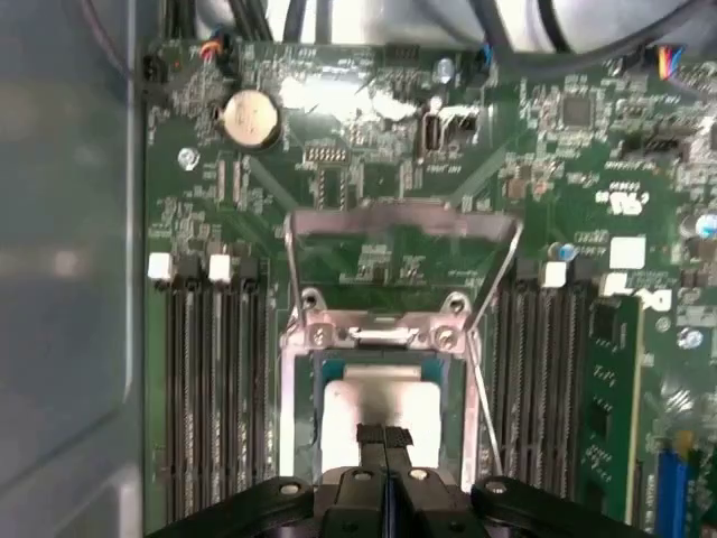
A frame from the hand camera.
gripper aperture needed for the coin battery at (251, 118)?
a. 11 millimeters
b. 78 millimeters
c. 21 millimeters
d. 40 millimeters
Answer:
c
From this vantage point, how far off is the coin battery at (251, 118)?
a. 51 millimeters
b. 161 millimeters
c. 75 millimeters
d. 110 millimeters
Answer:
b
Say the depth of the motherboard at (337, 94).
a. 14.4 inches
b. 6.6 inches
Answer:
b
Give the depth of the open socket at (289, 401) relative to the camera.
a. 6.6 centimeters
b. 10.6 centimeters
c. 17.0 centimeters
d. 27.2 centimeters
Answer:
c
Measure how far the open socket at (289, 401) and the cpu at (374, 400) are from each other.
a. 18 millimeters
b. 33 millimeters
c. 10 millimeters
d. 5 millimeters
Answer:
b
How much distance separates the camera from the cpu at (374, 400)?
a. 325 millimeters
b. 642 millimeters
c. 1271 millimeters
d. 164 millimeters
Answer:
d
